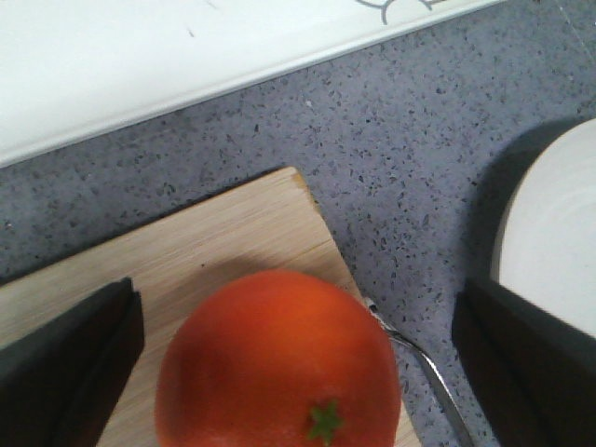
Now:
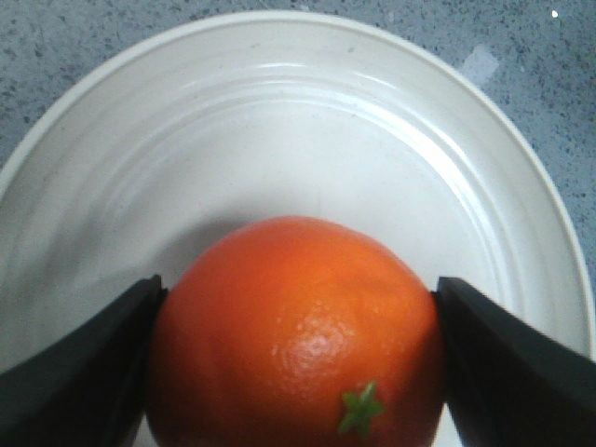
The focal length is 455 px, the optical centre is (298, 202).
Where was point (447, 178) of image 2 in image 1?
out of view
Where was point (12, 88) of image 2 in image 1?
[488, 118]
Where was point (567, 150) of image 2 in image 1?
out of view
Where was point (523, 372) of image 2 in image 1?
on the gripper
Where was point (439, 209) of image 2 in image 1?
out of view
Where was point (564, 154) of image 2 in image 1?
out of view
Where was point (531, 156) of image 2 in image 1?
out of view
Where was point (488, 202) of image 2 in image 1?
out of view
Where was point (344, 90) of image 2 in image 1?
out of view
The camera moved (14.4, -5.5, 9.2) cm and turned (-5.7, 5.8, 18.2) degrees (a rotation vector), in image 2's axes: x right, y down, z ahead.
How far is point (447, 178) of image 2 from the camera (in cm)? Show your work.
Match in image 1: out of view, so can't triangulate
Depth by eye ≈ 18.5 cm
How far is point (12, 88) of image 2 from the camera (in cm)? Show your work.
Match in image 1: (488, 118)
Lens distortion: small
With the camera's turn undone = (488, 118) rotated by (5.7, -5.8, -18.2) degrees = (399, 26)
Disparity in x = 399 - 12 = 387 px
Pixels from centre = 399 - 298 = 101 px
Depth = (focal length × move right - pixels from centre × move ahead) / disparity = (455 × 14.4 - 101 × 9.2) / 387 = (6552 - 929.2) / 387 = 5622.8 / 387 = 14.5 cm
